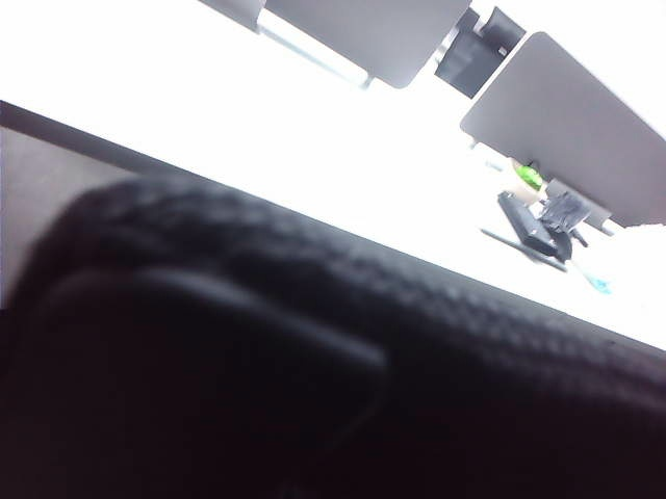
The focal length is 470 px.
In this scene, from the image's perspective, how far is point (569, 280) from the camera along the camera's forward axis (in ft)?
3.244

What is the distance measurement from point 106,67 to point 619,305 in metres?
1.095

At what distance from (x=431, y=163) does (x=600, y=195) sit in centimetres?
58.6

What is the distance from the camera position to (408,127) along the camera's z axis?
3.814ft

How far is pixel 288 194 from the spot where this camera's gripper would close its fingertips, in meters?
0.478

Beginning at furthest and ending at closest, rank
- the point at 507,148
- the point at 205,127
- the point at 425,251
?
the point at 507,148, the point at 425,251, the point at 205,127

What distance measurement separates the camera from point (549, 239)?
3.218 feet

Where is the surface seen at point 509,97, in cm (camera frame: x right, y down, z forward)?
(39.0, -35.8, 110.6)

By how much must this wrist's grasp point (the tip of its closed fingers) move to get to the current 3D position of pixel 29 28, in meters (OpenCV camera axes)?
(-0.314, -0.268, 0.393)

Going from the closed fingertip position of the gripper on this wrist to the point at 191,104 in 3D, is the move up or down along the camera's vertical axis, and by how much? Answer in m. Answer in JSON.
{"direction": "up", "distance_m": 0.218}

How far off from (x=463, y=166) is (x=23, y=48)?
96.7cm

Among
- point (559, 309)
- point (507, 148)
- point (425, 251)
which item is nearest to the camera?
point (425, 251)

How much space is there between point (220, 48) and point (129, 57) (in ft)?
0.793

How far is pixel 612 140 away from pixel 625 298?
0.390 meters

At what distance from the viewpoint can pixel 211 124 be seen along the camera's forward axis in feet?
1.876

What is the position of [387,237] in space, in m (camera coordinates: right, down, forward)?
(0.061, -0.018, 0.630)

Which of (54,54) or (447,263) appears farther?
(447,263)

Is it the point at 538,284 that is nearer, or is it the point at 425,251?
the point at 425,251

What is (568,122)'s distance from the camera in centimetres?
114.2

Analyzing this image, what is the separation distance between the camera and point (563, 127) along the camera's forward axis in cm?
115.4

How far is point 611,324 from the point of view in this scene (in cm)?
93.3

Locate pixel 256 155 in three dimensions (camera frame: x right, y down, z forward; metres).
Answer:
(-0.105, -0.118, 0.582)

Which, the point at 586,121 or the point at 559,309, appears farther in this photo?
the point at 586,121

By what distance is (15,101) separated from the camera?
0.394 m

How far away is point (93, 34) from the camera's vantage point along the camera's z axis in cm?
56.2

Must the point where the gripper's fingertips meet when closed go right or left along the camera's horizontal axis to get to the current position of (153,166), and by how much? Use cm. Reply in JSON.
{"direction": "left", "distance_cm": 17.0}
